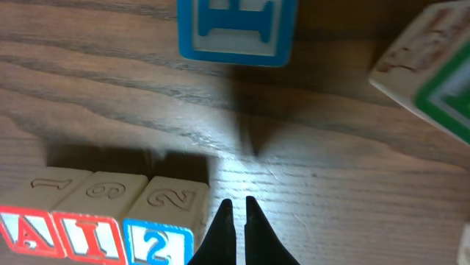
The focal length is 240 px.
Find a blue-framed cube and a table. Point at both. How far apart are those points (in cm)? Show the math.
Blue-framed cube: at (233, 30), depth ≈ 6.2 cm
Table: at (330, 185), depth ≈ 11.2 cm
Offset in the image plane ≈ 6.9 cm
Depth offset = 11.2 - 6.2 = 5.0 cm
Total distance = √(offset in the image plane² + depth offset²) = √(6.9² + 5.0²) = 8.5 cm
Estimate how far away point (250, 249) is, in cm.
6.1
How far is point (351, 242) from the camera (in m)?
0.12
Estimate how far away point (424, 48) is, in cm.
6.8
